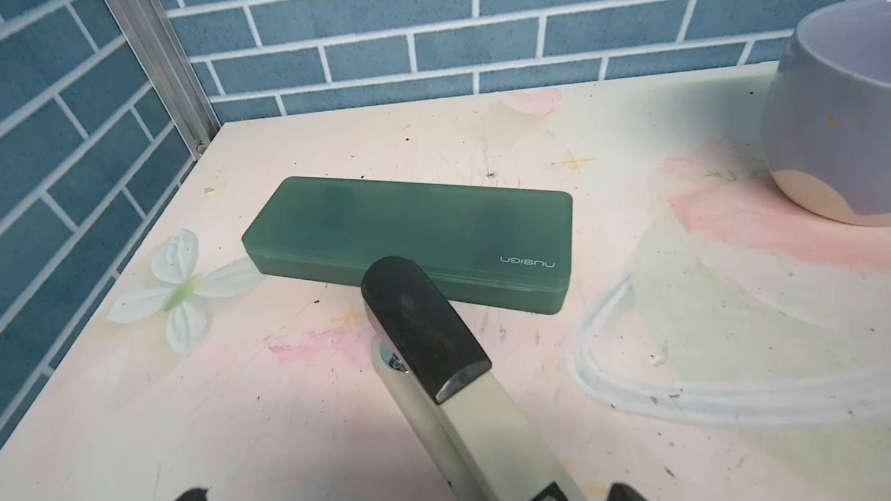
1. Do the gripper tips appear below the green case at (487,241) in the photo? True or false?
True
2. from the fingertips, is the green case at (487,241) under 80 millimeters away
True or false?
False
